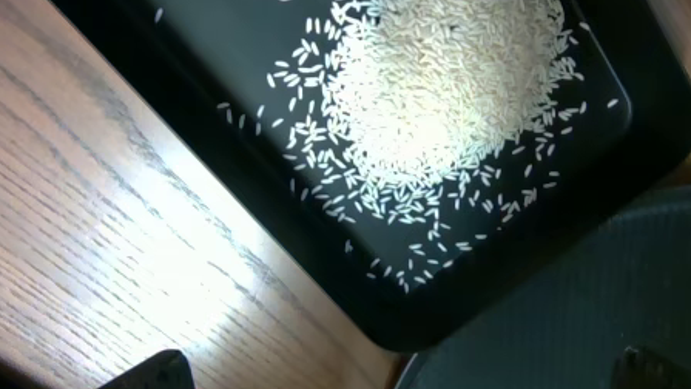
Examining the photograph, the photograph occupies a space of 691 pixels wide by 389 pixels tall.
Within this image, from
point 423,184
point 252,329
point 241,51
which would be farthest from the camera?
point 252,329

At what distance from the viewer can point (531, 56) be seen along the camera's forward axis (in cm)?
24.1

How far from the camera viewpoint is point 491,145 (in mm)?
254

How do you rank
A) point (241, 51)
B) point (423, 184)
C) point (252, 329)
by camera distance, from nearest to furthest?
point (241, 51), point (423, 184), point (252, 329)

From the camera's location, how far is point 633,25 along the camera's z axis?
0.737 ft

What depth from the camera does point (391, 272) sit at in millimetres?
273

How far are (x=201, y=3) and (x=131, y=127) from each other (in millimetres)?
66

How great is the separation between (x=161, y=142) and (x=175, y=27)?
54 mm

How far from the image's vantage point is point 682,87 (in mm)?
223

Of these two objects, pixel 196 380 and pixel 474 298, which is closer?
pixel 474 298

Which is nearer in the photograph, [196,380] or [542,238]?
[542,238]

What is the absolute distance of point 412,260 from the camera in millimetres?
272

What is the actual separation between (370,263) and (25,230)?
0.170 metres

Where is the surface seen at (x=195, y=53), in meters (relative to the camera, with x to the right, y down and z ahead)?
(-0.067, -0.064, 0.238)

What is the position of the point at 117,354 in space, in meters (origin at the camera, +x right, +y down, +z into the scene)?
(-0.121, 0.086, 0.284)

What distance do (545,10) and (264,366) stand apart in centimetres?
24.2

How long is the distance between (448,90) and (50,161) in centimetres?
19.2

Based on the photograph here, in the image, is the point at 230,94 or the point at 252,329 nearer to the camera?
the point at 230,94

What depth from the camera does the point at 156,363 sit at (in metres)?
0.088

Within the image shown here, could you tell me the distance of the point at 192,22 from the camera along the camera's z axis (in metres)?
0.234

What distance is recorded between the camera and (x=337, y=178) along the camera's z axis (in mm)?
257

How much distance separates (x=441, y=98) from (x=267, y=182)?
96mm

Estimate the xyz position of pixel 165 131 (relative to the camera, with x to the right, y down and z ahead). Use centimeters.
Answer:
(-8.4, -3.0, 25.0)
